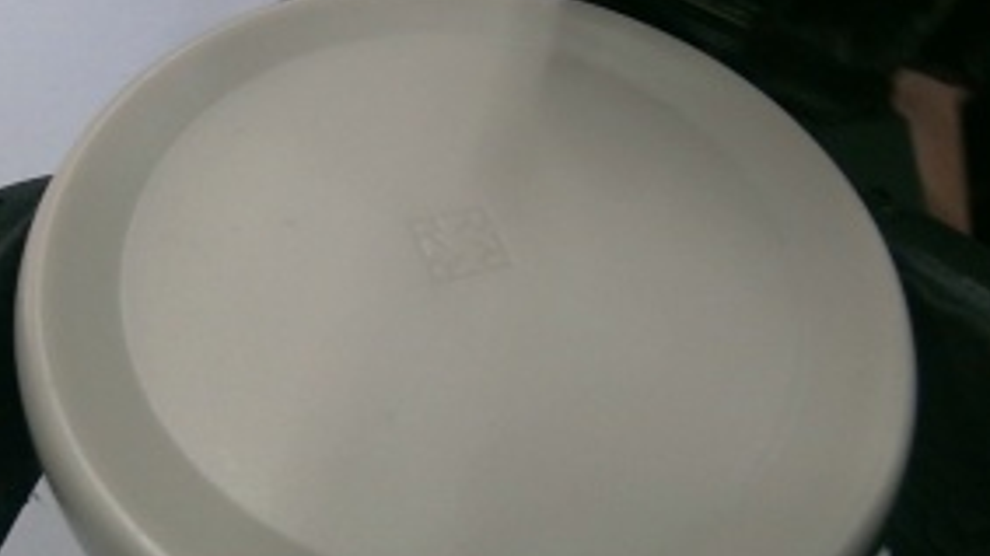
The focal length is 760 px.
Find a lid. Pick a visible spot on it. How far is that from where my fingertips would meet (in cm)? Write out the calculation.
Where the fingertips would meet: pixel (418, 254), depth ≈ 10.8 cm
Lid: pixel (467, 340), depth ≈ 7.0 cm
Forward = object depth - fingertip depth = 7.0 - 10.8 = -3.8 cm
Right of the fingertips ≈ 0.3 cm
Down from the fingertips ≈ 1.0 cm
Straight-line distance = √(forward² + right² + down²) = √((-3.8)² + 0.3² + 1.0²) = 3.9 cm
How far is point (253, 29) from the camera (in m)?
0.090
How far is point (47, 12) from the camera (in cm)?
32.0
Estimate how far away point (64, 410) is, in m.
0.064
